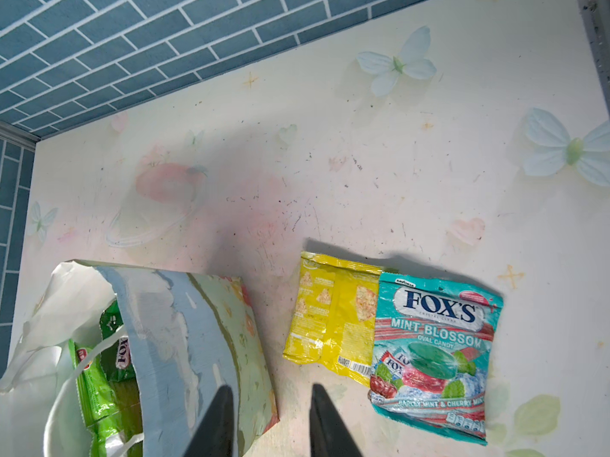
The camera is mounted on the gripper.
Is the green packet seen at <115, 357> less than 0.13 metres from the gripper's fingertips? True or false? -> False
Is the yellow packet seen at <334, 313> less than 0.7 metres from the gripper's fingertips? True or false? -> True
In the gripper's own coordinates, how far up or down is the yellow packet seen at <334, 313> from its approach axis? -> Down: 0.170 metres
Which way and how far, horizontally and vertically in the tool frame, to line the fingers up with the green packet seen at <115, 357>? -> Left: 0.166 metres, down: 0.170 metres
